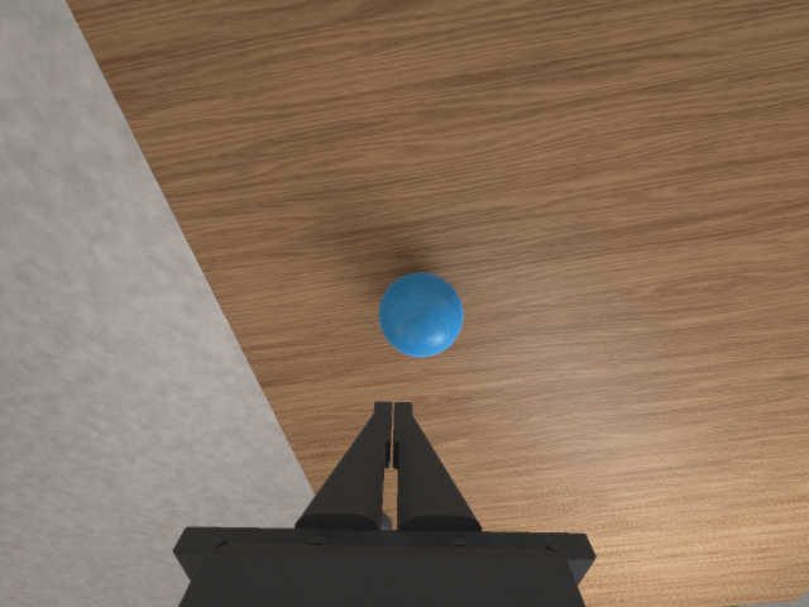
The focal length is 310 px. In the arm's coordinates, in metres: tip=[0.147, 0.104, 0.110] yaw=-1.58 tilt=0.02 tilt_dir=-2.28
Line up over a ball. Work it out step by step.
Ball: pixel (420, 314)
Going straight down, the gripper lands at: (394, 297)
Error right in the image ~ 0.019 m
Error up in the image ~ -0.005 m
Image right, in the arm's axes = (cos(yaw), sin(yaw)) = (cos(-1.58), sin(-1.58)) = (-0.009, -1.000)
Image up, in the arm's axes = (-sin(yaw), cos(yaw)) = (1.000, -0.009)
Move = error right * image right + error up * image up = 0.019 * (-0.009, -1.000) + (-0.005) * (1.000, -0.009) = (-0.005, -0.019) m
Target = tip + move = (0.147, 0.104) + (-0.005, -0.019) = (0.142, 0.085) m
Length of the move = sqrt((-0.005)**2 + (-0.019)**2) = 0.01965 m
Lined up before the move (within 0.02 m)? 0.01965 < 0.02, so yes
